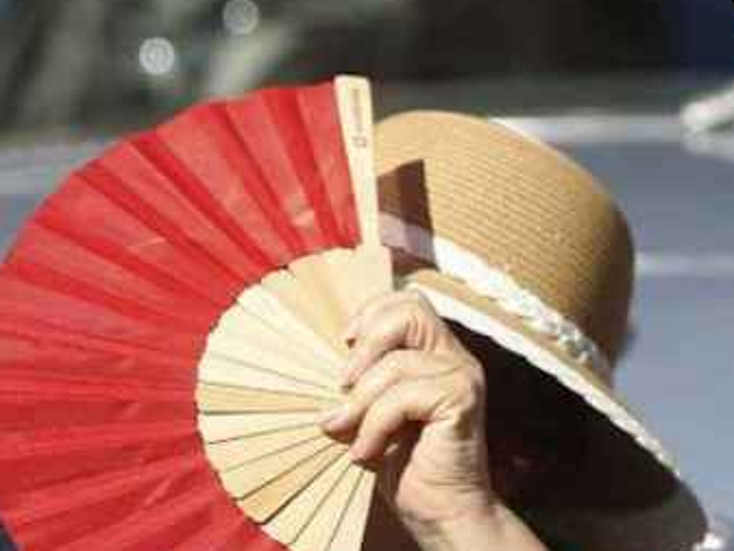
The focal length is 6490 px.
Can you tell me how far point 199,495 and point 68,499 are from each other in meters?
0.13

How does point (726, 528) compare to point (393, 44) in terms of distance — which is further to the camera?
point (393, 44)

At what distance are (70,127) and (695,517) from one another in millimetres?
3381

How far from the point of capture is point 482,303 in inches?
167

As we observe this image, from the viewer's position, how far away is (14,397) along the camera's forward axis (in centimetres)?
421

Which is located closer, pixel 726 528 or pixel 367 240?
pixel 367 240

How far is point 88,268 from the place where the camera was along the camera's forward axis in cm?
419

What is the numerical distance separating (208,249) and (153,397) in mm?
101

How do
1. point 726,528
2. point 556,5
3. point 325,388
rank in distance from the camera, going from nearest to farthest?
1. point 325,388
2. point 726,528
3. point 556,5

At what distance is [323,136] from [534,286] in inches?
11.3

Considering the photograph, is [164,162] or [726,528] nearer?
[164,162]

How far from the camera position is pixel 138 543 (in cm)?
412

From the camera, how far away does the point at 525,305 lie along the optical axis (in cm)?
428

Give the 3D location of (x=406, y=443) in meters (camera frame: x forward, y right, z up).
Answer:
(4.02, 0.02, -0.10)

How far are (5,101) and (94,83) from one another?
17 centimetres

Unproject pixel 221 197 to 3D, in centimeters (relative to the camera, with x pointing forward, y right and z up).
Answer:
(413, -9, 5)

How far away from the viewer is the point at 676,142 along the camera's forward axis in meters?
7.60

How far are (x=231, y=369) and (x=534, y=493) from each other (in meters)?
0.55

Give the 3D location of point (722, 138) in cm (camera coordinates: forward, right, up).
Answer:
(760, 42, 16)

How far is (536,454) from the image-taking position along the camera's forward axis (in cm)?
451

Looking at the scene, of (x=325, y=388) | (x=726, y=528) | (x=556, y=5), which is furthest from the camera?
(x=556, y=5)

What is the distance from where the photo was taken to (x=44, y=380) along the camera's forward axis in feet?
13.8

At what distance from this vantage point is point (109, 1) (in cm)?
825
